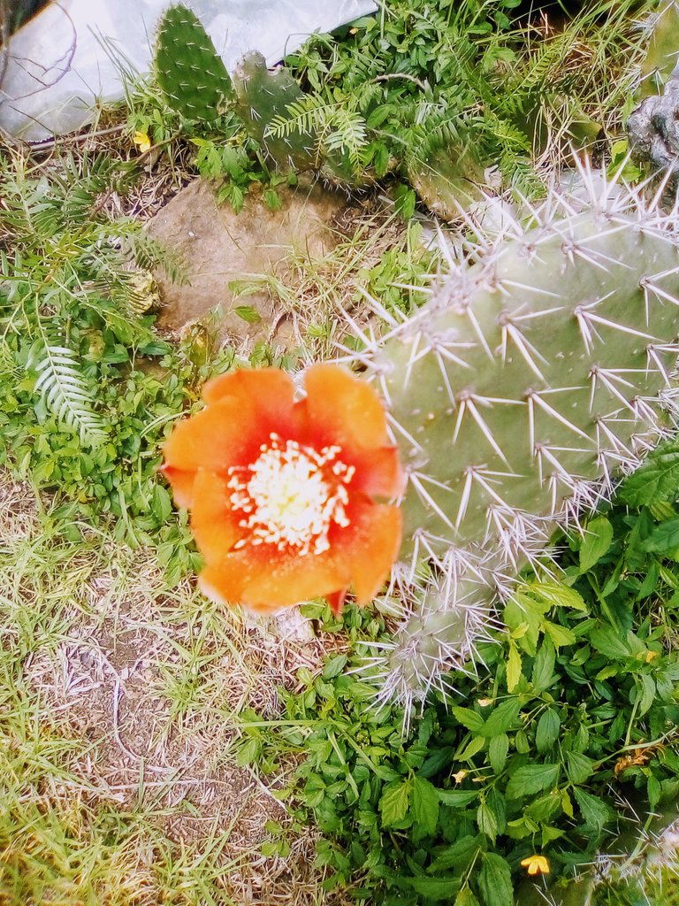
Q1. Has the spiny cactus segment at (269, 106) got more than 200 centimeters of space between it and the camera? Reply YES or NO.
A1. NO

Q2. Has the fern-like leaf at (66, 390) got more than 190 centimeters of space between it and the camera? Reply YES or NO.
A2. NO

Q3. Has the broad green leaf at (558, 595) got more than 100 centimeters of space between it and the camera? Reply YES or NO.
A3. NO

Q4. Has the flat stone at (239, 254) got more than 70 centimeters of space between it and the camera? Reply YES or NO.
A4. YES

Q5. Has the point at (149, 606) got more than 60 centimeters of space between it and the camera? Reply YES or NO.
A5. YES

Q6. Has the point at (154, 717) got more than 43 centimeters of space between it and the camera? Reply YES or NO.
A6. YES

